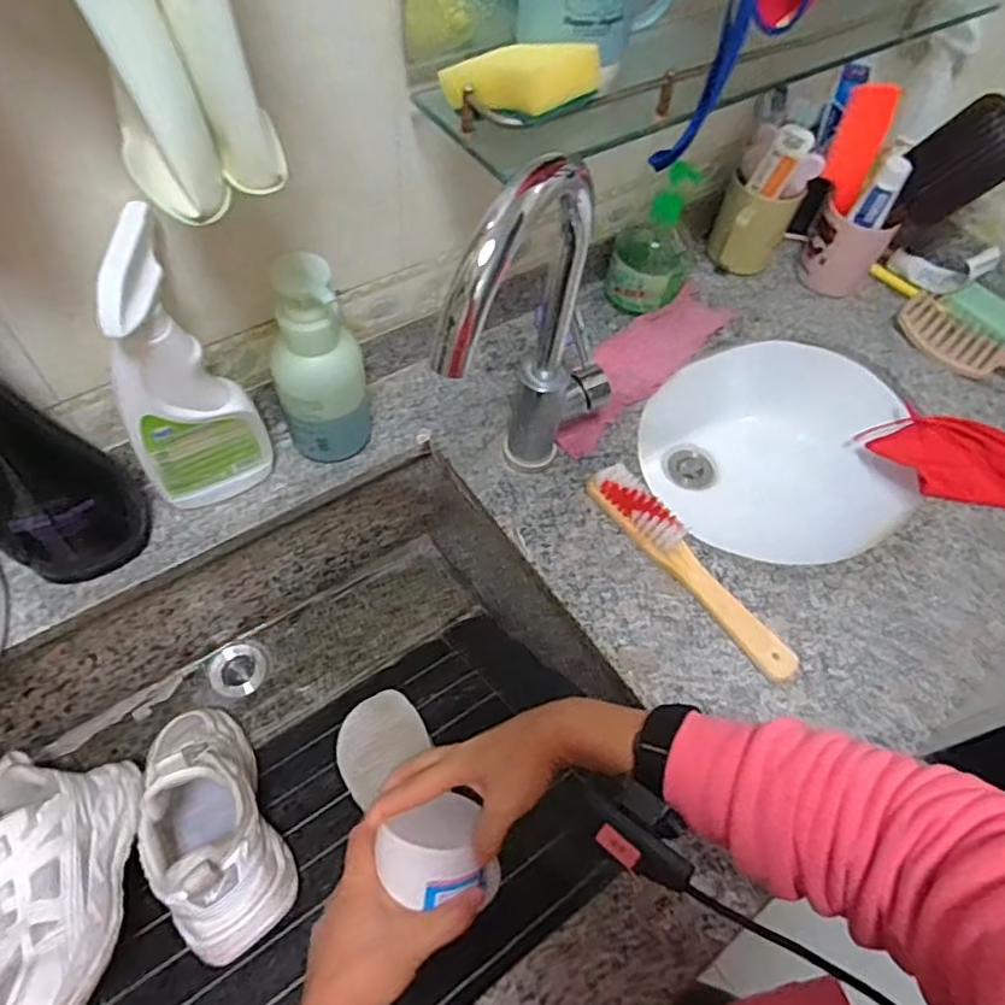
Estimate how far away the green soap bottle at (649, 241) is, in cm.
75.1
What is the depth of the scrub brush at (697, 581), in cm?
60.6
